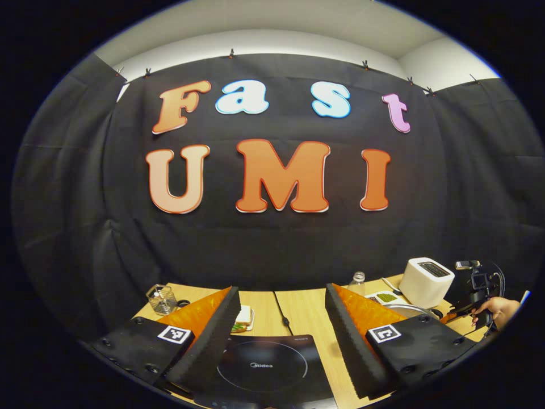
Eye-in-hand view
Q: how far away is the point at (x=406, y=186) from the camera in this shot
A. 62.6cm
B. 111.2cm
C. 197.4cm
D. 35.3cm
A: A
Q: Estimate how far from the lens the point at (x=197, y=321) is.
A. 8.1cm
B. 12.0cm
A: A
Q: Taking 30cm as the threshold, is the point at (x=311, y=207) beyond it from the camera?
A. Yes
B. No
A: A
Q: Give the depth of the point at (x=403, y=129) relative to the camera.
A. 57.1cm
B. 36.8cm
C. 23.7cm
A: A
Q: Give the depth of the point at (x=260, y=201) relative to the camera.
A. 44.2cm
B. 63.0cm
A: B
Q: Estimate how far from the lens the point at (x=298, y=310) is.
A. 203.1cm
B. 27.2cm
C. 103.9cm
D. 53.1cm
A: D
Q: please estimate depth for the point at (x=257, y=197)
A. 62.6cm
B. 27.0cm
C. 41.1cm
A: A
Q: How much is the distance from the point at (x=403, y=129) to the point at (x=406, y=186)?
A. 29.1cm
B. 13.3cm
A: A
